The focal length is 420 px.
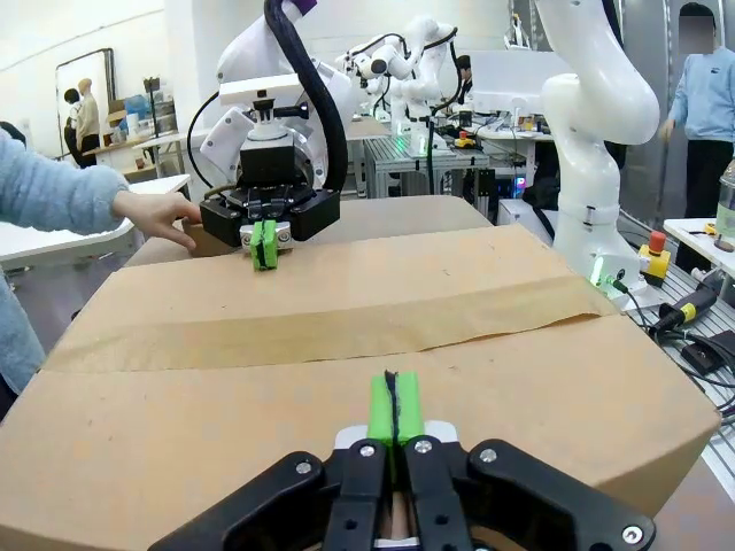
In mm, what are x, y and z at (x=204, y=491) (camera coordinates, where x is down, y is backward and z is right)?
(77, -131, -59)

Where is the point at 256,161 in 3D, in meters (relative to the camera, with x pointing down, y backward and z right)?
(-0.110, -0.364, -0.100)

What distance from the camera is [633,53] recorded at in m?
2.72

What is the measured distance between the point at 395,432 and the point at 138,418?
0.400 feet

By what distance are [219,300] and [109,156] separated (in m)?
4.49

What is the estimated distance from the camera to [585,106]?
544mm

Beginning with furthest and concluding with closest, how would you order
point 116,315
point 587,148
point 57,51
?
point 57,51
point 587,148
point 116,315

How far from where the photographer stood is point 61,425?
0.15 meters

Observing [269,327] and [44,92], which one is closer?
[269,327]

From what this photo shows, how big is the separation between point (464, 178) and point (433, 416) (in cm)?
232.6

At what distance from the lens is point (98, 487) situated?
12.6 centimetres

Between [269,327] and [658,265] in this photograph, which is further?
[658,265]

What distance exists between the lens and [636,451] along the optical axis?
0.12 meters

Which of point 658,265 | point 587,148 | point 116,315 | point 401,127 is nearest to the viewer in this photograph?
point 116,315

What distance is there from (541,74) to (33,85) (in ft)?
18.50

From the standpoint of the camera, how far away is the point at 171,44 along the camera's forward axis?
9.085ft

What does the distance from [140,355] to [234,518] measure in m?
0.16

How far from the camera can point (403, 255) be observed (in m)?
0.31

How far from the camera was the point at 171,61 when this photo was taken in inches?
111.85

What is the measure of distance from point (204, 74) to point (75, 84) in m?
2.41

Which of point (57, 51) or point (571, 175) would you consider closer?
point (571, 175)

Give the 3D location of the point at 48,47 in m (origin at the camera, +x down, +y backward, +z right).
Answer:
(-2.930, -3.482, -3.971)

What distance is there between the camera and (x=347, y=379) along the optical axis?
18.7cm
